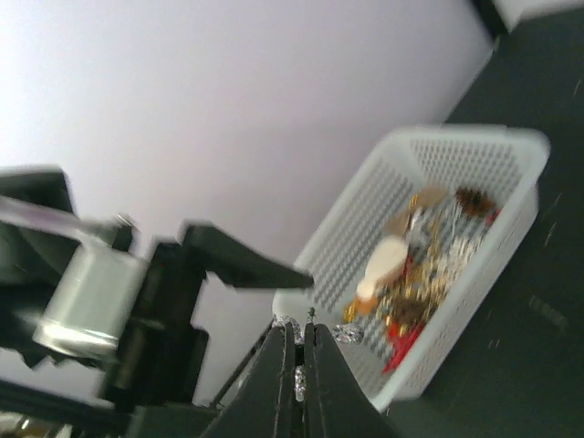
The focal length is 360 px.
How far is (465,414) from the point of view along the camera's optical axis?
1.230 ft

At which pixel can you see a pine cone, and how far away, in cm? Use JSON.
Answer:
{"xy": [407, 311], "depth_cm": 46.1}

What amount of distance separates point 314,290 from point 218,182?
236 mm

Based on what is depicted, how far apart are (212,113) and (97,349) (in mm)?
459

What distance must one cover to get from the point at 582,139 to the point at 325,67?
382 mm

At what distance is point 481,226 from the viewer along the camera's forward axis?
1.553 ft

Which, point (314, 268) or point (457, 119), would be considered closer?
point (314, 268)

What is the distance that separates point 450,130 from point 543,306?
23.7 cm

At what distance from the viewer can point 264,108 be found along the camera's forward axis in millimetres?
587

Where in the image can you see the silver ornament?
(347, 335)

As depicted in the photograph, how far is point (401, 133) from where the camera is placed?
1.785 ft

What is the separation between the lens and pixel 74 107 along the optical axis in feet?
1.600

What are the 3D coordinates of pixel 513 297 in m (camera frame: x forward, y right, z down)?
(0.403, 0.257, 0.088)

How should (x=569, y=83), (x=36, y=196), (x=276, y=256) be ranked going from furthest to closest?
(x=276, y=256), (x=569, y=83), (x=36, y=196)

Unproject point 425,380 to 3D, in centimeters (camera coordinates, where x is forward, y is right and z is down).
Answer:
(40.5, 15.7, 18.4)

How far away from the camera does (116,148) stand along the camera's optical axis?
0.521 m

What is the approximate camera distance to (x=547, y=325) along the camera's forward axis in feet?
1.194

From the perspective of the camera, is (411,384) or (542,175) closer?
(411,384)

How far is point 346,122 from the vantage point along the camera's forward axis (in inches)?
25.60
